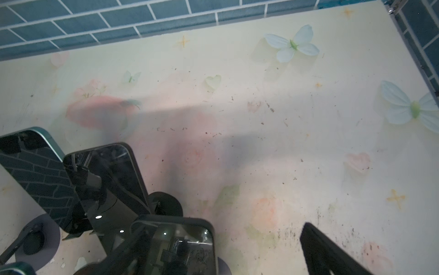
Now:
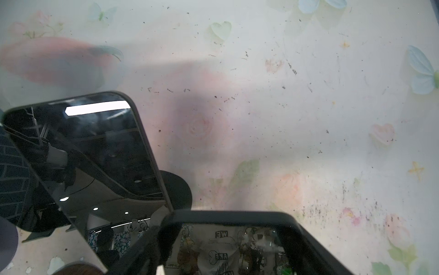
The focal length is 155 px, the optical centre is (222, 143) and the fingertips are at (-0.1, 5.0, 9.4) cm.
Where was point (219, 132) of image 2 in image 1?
[207, 162]
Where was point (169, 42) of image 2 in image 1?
[174, 94]
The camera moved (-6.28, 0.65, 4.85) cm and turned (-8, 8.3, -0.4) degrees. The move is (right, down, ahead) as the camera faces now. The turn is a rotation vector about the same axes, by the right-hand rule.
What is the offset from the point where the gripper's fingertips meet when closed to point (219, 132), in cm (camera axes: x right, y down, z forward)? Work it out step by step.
Same point in image 1: (207, 162)
Lens distortion: small
With the camera's turn undone = (207, 162) rotated by (8, -8.3, 0.4) degrees = (184, 140)
Shift in x = 184 - 219 = -35 px
Pixels from centre = 184 - 222 = -38 px
Depth = (focal length × move right - pixels from centre × move ahead) / shift = (155 × (-6.28) - (-38) × 4.85) / (-35) = (-973.4 - (-184.3)) / (-35) = -789.1 / (-35) = 22.5 cm
Right of the camera ≈ -0.6 cm
Down from the camera ≈ -1.4 cm
From the fingertips = (right, down, depth) - fingertips = (-0.6, -1.4, 22.5) - (-0.1, 5.0, 9.4) = (-0.5, -6.4, 13.1) cm
Is that point where the fingertips would close? no
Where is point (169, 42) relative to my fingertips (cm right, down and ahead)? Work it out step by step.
Same point in image 1: (174, 94)
Lens distortion: small
With the camera's turn undone = (174, 94) rotated by (8, -8.3, 0.4) degrees = (145, 65)
Shift in x = 145 - 169 = -24 px
Pixels from centre = 145 - 222 = -77 px
Depth = (focal length × move right - pixels from centre × move ahead) / shift = (155 × (-6.28) - (-77) × 4.85) / (-24) = (-973.4 - (-373.45)) / (-24) = -599.95 / (-24) = 25.0 cm
Right of the camera ≈ -8.7 cm
Down from the camera ≈ -15.2 cm
From the fingertips = (right, down, depth) - fingertips = (-8.7, -15.2, 25.0) - (-0.1, 5.0, 9.4) = (-8.6, -20.2, 15.6) cm
Is that point where the fingertips would close? no
